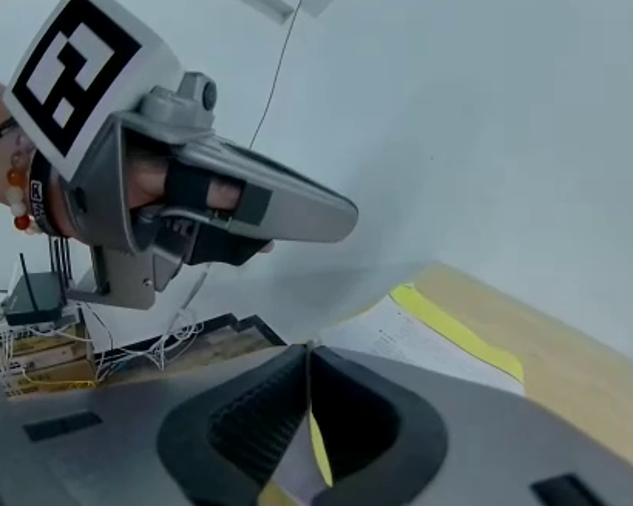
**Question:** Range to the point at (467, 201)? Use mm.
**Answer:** 513 mm.

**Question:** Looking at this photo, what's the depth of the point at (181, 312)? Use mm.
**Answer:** 877 mm.

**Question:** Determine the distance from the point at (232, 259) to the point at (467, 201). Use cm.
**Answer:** 56.8 cm.

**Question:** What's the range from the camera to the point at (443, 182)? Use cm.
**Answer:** 54.1 cm.

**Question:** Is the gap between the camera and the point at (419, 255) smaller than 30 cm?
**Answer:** No.

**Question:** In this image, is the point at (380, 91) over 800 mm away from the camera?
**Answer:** No.

